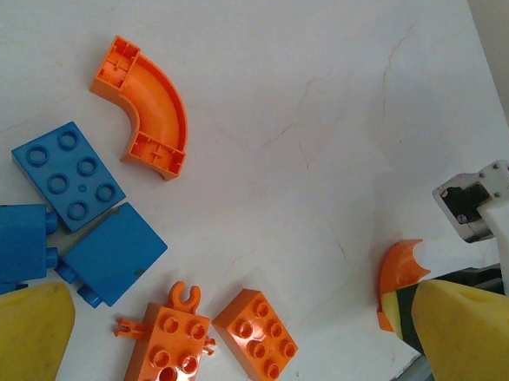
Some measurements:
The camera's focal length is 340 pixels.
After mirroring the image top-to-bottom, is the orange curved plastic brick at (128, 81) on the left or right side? Left.
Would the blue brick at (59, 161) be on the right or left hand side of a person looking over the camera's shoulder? Left.
